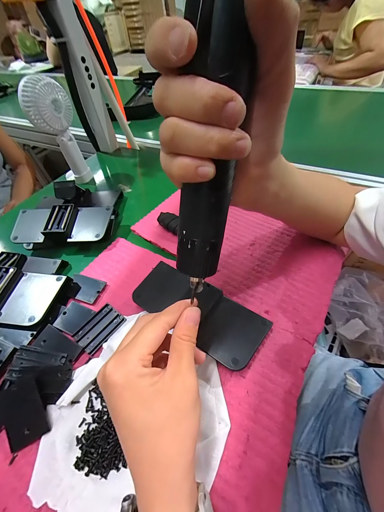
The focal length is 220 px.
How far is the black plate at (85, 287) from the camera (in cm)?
30.7
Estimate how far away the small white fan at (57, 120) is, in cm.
44.9
